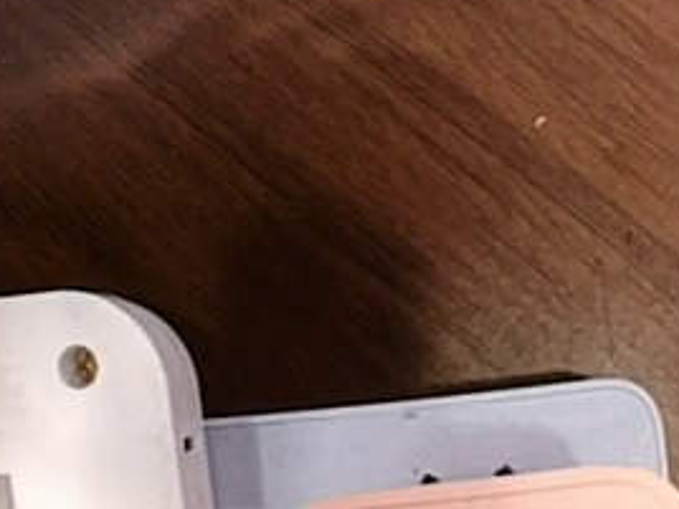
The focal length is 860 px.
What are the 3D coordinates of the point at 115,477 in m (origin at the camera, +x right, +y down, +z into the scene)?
(-0.030, 0.029, 0.109)

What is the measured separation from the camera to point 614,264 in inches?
5.92

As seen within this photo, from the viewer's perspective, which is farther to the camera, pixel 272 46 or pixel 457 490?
pixel 272 46

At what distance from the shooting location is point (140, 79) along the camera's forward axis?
17.0 centimetres

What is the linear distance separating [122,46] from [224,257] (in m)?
0.051

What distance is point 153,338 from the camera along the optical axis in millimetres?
112

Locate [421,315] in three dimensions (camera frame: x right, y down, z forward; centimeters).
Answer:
(1.5, 1.1, 15.4)

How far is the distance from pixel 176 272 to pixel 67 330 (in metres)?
0.050

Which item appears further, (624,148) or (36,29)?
(36,29)

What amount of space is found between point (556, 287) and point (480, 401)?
0.110 ft

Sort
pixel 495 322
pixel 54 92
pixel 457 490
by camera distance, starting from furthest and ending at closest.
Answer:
pixel 54 92 → pixel 495 322 → pixel 457 490

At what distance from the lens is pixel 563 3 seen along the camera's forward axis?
0.160 metres

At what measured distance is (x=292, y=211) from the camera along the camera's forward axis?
0.526ft

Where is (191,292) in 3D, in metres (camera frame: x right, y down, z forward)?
(-0.028, 0.007, 0.160)

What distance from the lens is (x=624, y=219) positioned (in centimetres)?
15.1

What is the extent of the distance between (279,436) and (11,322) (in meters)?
0.044

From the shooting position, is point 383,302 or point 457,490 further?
point 383,302

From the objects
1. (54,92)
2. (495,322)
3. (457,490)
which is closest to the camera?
(457,490)

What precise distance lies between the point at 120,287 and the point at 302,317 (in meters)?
0.037

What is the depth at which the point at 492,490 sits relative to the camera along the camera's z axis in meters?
0.087

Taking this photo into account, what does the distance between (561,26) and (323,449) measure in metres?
0.092

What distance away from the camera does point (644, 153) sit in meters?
0.153

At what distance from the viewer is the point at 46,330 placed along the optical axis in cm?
11.2
